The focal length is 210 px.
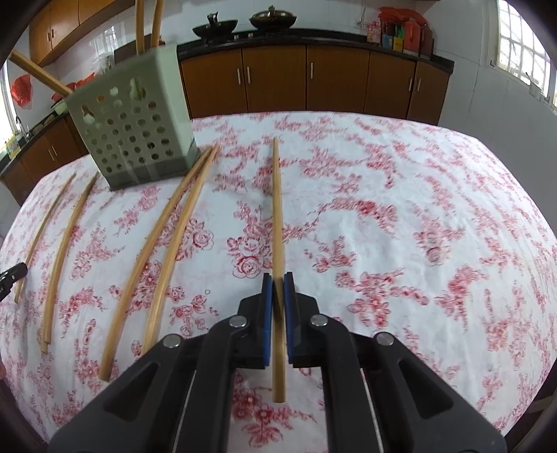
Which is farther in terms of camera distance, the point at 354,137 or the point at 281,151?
the point at 354,137

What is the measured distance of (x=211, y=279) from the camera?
13.3cm

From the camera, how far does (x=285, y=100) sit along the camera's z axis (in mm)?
1149

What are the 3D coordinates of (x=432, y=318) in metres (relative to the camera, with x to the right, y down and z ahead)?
(0.102, 0.060, 0.104)

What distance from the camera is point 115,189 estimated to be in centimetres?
20.6

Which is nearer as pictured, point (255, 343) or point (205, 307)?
point (255, 343)

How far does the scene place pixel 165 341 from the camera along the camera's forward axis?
0.06m

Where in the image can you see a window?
[518, 38]

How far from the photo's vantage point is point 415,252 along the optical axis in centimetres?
13.8

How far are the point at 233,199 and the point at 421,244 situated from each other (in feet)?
0.53

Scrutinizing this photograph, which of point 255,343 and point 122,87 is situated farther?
point 122,87

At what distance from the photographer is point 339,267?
0.14 metres

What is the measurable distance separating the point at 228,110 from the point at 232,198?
1.23 metres

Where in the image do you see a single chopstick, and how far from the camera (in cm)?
[276, 216], 15.9 cm

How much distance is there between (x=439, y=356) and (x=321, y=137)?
26.3cm

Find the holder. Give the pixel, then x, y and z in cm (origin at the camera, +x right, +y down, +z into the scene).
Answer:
(138, 119), at (-13.0, -10.1, 15.0)

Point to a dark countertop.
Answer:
[313,36]

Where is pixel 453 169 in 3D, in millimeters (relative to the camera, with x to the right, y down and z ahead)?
(249, -82, 218)

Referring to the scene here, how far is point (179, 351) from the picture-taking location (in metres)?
0.06

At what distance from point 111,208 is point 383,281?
0.27 metres

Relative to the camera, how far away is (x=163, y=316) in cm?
11.5
